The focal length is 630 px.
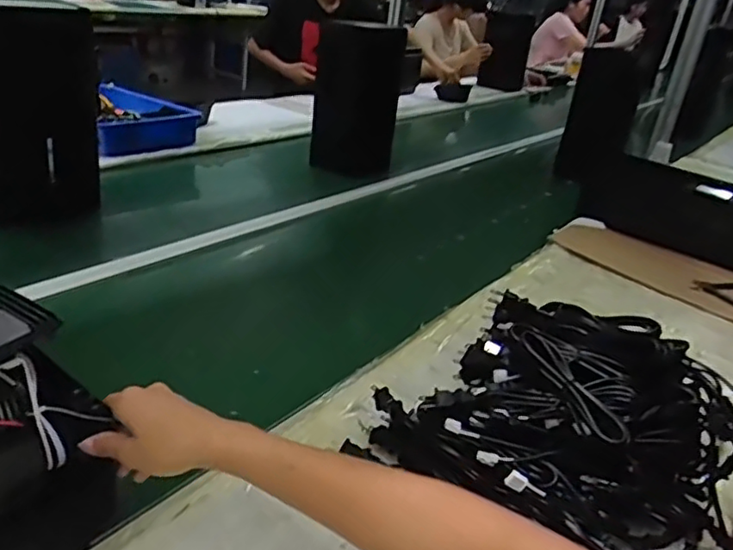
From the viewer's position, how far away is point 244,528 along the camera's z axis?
1.827 feet

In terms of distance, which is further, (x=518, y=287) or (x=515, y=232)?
(x=515, y=232)

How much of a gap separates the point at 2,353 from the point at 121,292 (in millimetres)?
815

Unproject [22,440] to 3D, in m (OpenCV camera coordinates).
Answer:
(-0.282, 0.136, 0.504)

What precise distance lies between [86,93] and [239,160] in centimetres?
59.3

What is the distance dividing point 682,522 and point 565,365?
17.4cm

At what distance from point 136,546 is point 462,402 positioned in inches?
12.76

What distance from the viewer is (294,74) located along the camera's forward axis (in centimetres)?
241.9

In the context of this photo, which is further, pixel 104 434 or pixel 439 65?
pixel 439 65

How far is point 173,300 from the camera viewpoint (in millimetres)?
1311

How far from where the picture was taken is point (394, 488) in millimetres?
417

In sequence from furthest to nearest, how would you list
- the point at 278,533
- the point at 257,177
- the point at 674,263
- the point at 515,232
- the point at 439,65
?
1. the point at 439,65
2. the point at 257,177
3. the point at 515,232
4. the point at 674,263
5. the point at 278,533

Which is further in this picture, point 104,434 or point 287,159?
point 287,159

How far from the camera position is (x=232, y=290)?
4.475 ft

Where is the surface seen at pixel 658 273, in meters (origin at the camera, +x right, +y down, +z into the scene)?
(0.557, -0.003, 1.220)

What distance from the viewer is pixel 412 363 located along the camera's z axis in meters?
0.824

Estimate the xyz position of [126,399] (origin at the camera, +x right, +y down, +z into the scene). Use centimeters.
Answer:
(-19.0, 9.8, 48.8)

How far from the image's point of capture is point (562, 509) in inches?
22.18

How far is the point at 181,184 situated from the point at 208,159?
125mm

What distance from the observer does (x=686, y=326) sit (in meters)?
1.052

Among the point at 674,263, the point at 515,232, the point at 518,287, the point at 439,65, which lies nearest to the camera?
the point at 518,287

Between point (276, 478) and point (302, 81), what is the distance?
2.159m

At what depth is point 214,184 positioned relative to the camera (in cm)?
159.7
